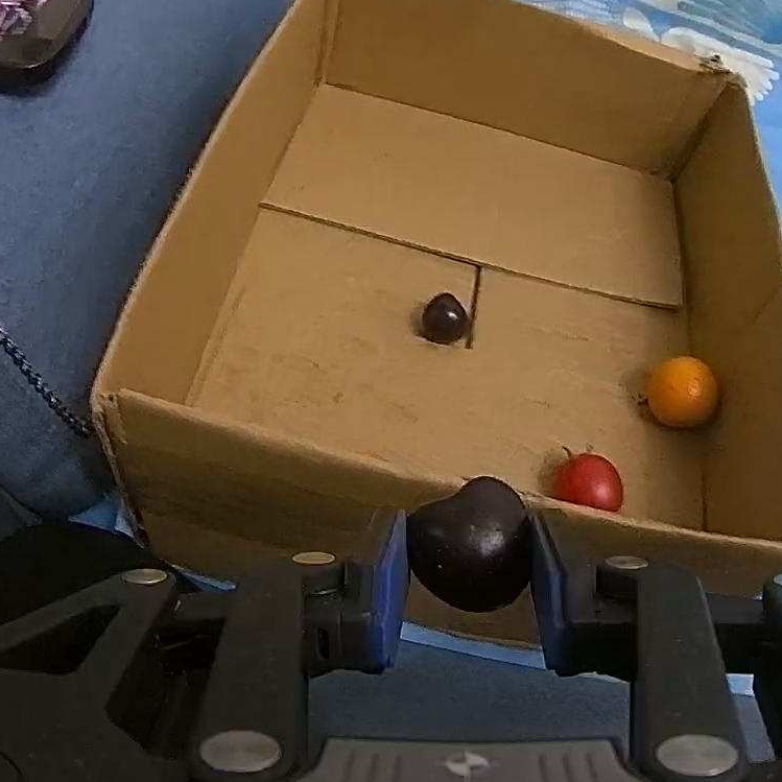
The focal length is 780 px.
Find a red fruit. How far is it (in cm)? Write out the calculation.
Location: (587, 481)
Edges: (554, 471), (623, 488)
Apparent size = sqrt((623 - 554)**2 + (488 - 471)**2) = 71 px
Physical size ~ 3.4 cm
Depth = focal length * physical size / apparent size = 780 * 3.4 / 71 = 37.4 cm
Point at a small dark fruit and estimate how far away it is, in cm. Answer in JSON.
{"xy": [444, 316], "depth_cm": 40.7}
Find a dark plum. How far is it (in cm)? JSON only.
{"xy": [470, 544], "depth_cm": 13.4}
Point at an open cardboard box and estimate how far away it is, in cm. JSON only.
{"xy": [245, 466], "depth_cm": 25.9}
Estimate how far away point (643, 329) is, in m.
0.457
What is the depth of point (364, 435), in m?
0.372
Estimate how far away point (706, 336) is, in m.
0.437
